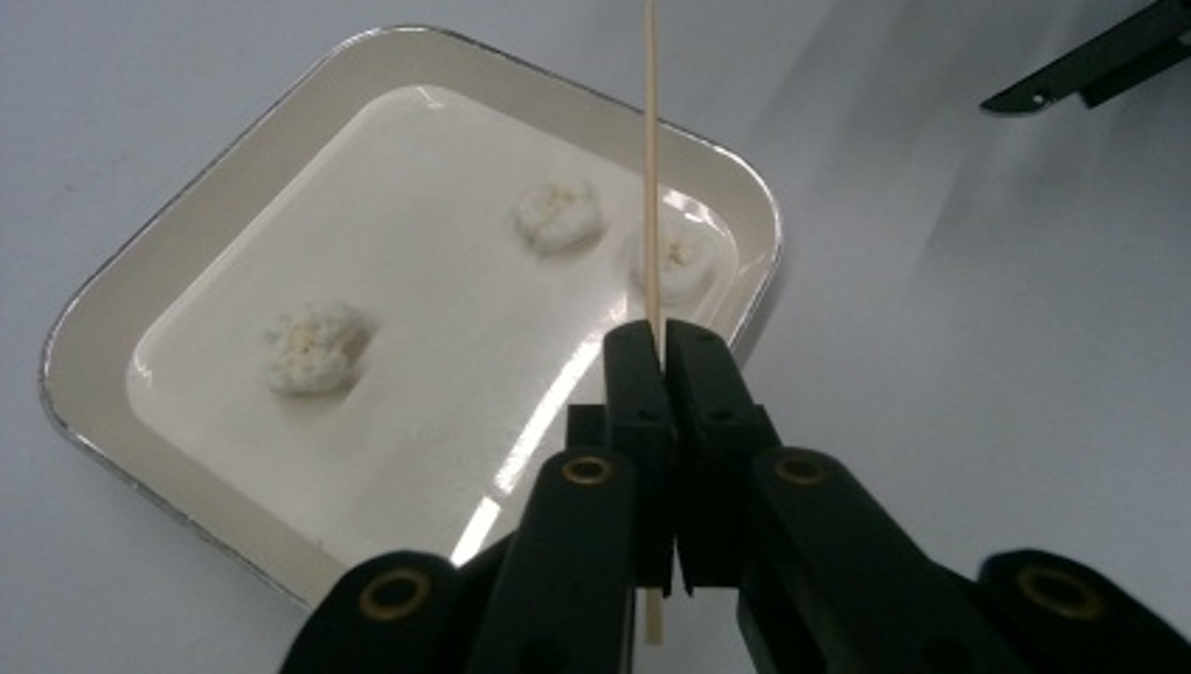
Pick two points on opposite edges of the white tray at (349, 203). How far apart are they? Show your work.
Actual size ~ 15.1 cm
Edge pixels: (209, 533), (533, 67)
Size in pixels = sqrt((533 - 209)**2 + (533 - 67)**2) = 568 px
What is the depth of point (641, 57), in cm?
21.2
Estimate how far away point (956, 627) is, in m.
0.05
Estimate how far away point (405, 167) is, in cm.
19.0
